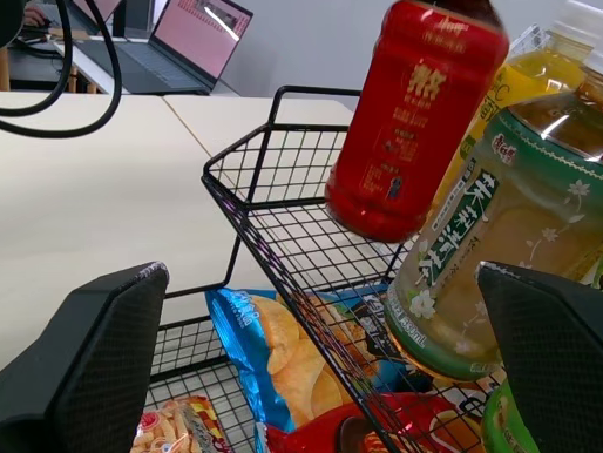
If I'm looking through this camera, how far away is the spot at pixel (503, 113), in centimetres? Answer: 17 cm.
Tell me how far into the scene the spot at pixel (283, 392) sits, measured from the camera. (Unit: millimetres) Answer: 274 mm.
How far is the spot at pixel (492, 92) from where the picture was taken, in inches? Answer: 10 in.
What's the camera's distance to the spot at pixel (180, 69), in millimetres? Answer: 1198 mm.
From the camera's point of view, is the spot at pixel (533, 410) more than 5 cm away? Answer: Yes.
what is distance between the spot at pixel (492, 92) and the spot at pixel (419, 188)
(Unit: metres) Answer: 0.07 m.
